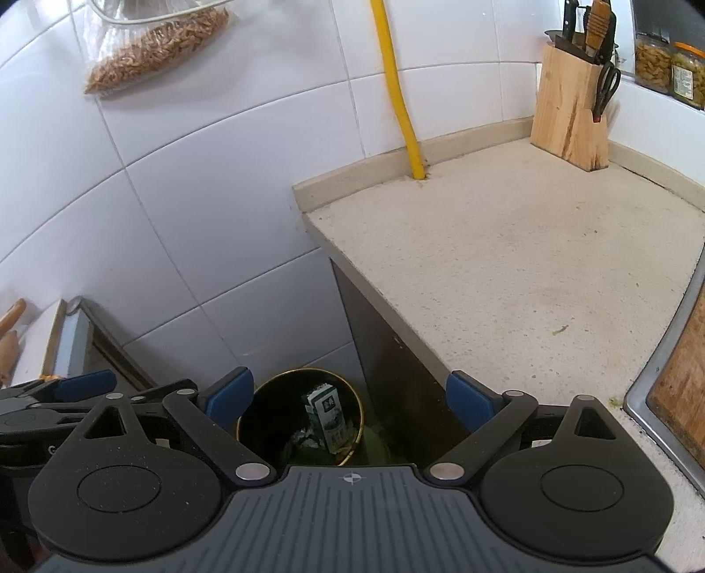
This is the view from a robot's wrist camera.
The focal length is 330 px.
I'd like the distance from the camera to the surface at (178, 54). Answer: The surface at (178, 54) sits about 25.2 centimeters away.
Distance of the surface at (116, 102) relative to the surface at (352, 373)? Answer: I get 70.6 centimeters.
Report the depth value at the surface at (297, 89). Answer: The camera is 37.4 centimeters from the surface at (297, 89).
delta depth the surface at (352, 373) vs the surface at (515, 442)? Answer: 69.3 centimeters farther.
